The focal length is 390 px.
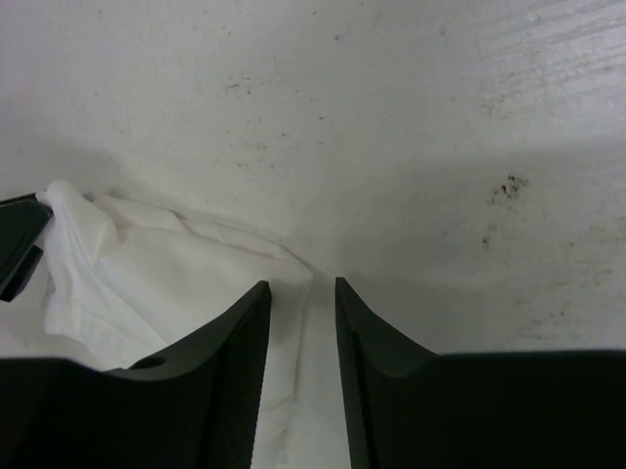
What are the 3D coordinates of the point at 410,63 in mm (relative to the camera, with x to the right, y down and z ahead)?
(31, -57, 124)

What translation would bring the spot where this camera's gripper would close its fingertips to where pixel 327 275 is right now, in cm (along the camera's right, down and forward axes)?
(1.0, -0.4, 1.2)

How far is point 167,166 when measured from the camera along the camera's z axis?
20.0cm

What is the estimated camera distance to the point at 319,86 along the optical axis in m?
0.143

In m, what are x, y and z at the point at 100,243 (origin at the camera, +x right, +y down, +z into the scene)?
(-0.107, 0.003, 0.190)

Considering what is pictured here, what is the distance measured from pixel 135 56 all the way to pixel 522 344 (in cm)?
21.7

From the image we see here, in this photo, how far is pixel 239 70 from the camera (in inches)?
6.36

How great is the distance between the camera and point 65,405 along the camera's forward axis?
33 mm

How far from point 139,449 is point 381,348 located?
0.164ft

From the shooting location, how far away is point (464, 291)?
132 mm

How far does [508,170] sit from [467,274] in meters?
0.036

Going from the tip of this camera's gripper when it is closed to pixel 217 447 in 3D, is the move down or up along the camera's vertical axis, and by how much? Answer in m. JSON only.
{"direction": "down", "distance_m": 0.020}

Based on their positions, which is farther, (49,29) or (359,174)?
(49,29)

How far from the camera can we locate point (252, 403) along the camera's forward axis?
0.327 feet

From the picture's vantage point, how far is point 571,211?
110 mm

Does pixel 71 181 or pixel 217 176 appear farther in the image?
pixel 71 181

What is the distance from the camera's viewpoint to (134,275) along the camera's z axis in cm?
18.4

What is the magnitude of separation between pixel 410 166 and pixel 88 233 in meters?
0.160

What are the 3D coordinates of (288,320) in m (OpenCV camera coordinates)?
(-0.012, 0.037, 0.171)

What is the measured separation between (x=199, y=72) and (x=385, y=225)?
111 mm

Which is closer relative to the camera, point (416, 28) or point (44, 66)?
point (416, 28)

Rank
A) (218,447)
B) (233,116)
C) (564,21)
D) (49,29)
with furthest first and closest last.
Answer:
(49,29) > (233,116) > (564,21) > (218,447)

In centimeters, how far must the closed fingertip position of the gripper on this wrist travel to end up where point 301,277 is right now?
1.7

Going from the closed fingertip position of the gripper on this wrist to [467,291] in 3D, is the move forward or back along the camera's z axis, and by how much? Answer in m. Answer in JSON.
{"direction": "back", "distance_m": 0.018}

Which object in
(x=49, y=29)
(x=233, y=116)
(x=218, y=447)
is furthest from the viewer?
(x=49, y=29)

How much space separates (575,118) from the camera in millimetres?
104
